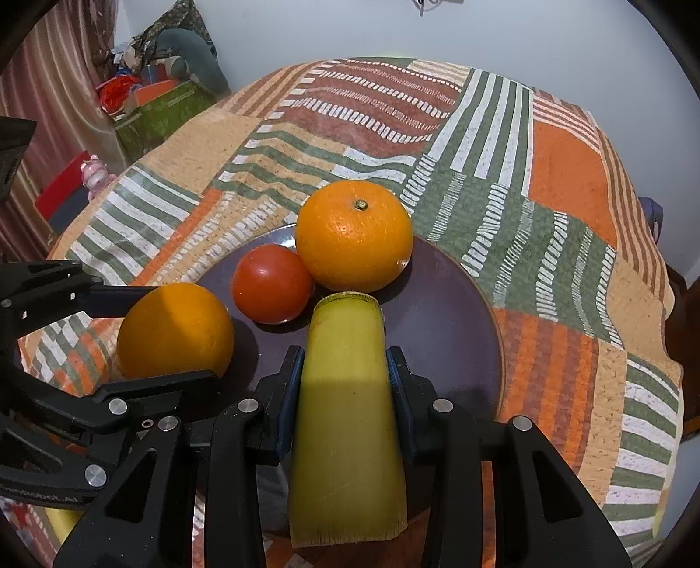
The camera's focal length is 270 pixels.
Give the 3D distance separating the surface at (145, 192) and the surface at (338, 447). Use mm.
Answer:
about 312 millimetres
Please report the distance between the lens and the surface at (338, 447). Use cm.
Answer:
about 7.0 centimetres
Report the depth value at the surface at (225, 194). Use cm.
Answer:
about 23.4 centimetres
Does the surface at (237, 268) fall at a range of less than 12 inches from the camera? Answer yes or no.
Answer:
yes
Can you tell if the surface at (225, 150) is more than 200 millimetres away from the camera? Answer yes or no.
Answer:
yes
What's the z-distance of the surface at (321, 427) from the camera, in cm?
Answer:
about 7.7 centimetres
